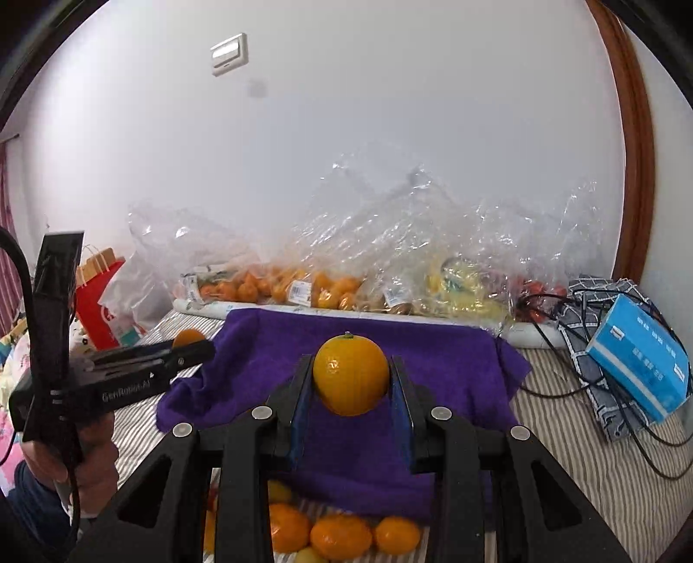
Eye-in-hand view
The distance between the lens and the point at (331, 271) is 44 cm.
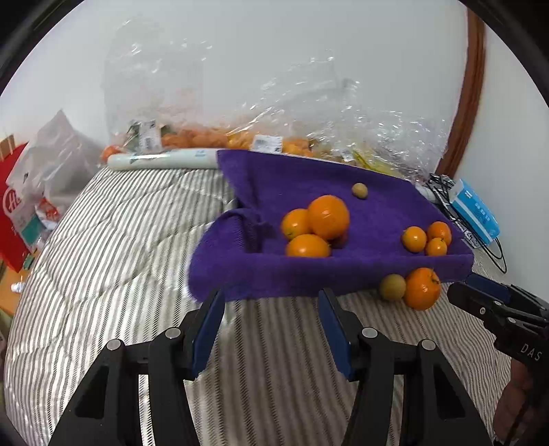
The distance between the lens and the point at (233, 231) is 16 cm.
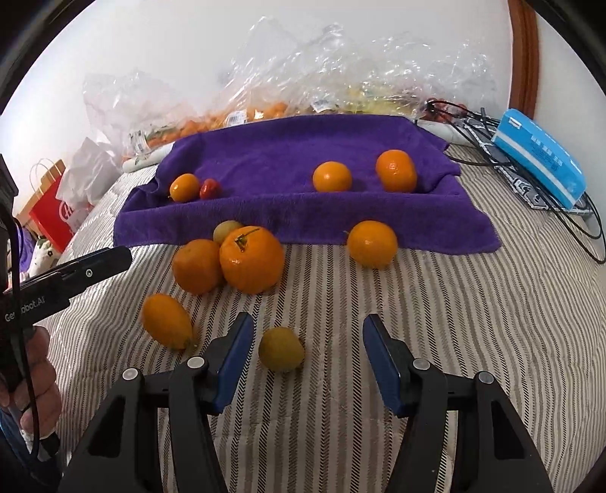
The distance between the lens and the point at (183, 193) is 22 cm.
